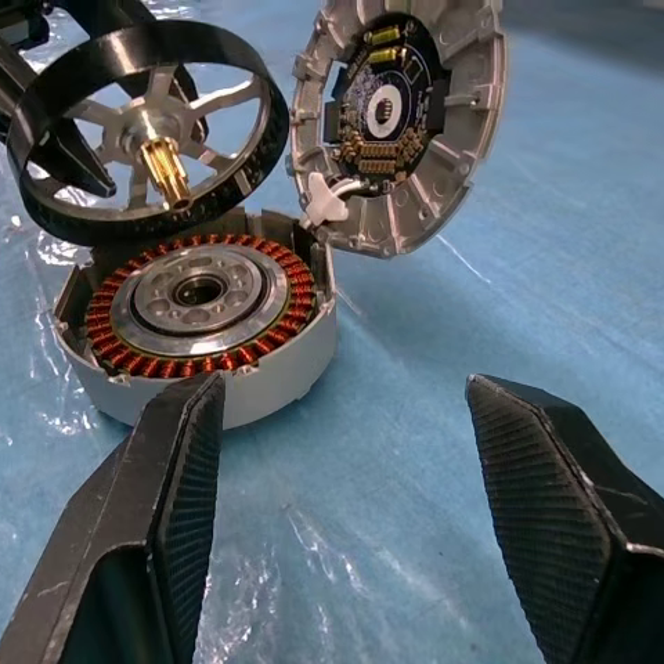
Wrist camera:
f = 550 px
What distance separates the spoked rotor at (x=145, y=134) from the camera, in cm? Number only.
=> 15.4
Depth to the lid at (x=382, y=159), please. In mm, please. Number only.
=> 183
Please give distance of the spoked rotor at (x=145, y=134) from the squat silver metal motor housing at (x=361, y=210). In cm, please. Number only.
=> 7.6
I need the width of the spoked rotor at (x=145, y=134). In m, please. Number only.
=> 0.081
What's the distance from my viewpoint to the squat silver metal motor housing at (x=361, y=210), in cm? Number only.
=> 18.9
